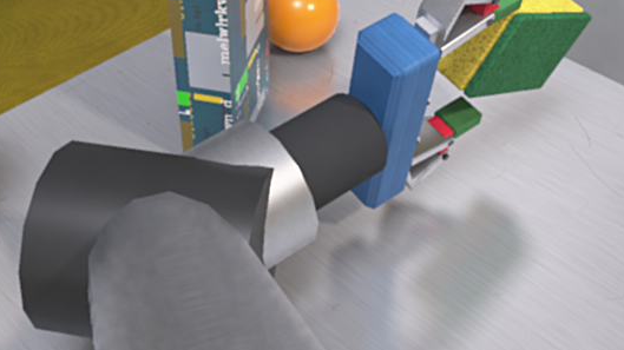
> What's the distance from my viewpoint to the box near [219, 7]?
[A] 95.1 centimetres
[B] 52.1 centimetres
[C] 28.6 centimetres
[B]
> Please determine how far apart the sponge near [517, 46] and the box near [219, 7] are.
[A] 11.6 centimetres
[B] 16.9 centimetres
[B]
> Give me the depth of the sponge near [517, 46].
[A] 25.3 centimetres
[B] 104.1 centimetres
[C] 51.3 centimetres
[C]
